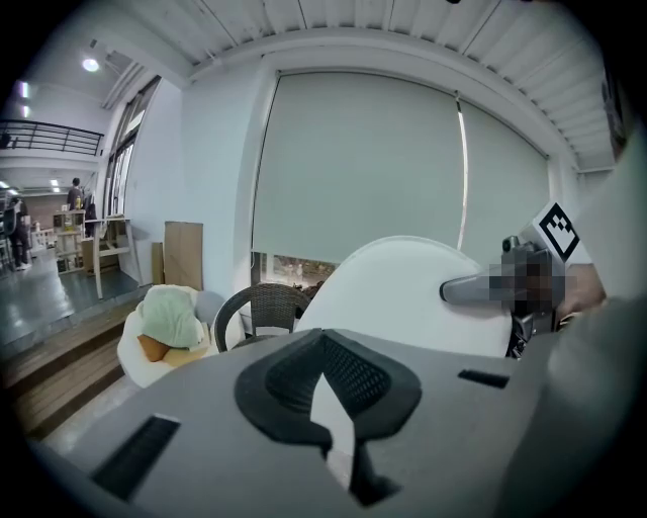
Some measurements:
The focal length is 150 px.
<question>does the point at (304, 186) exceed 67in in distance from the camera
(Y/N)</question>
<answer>N</answer>
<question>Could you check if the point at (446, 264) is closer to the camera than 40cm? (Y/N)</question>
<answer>Y</answer>
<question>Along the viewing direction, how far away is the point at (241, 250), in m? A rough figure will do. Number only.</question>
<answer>1.18</answer>
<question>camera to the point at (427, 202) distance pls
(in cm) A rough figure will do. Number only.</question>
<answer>103</answer>
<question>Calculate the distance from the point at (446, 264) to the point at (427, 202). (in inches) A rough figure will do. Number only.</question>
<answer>46</answer>
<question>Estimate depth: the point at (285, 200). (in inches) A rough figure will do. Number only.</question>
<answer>47</answer>
